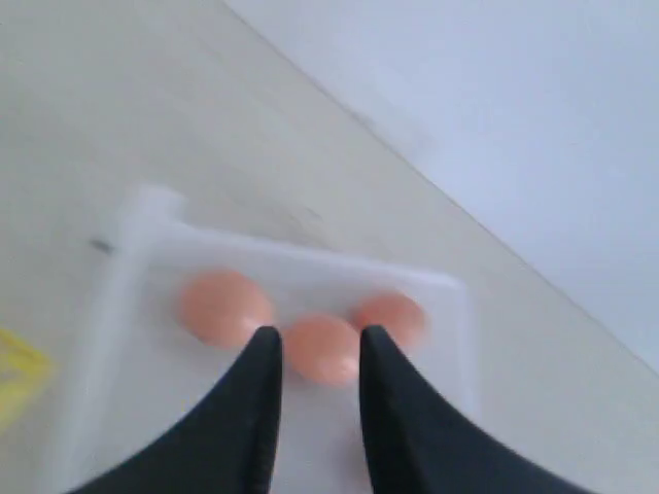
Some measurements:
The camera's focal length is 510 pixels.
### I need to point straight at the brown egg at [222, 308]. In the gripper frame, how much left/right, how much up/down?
It's 5.6 cm left and 6.8 cm down in the gripper's frame.

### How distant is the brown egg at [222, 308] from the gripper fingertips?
I'd put it at 17.1 cm.

